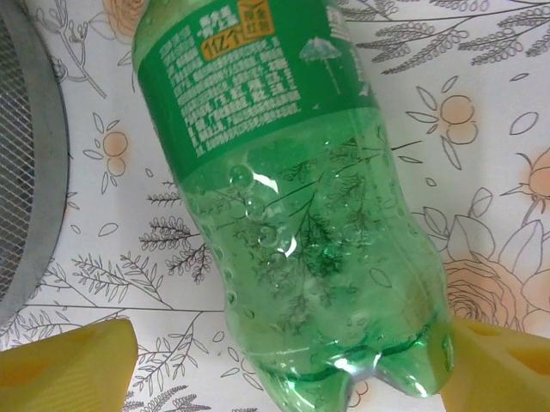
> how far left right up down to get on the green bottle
0.5cm left, 6.1cm up.
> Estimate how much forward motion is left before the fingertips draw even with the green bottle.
1.1cm.
